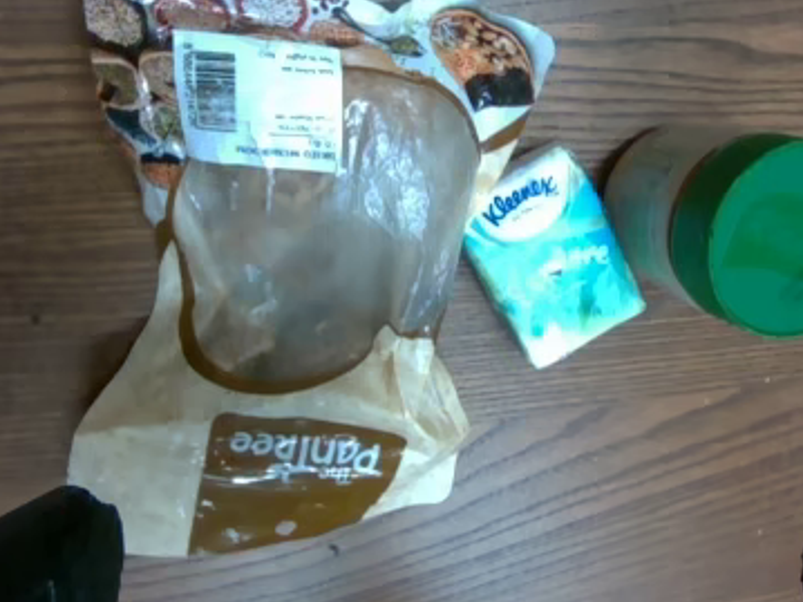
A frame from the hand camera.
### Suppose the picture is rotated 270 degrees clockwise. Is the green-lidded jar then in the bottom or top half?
Top.

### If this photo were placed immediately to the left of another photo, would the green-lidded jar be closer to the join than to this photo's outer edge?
Yes.

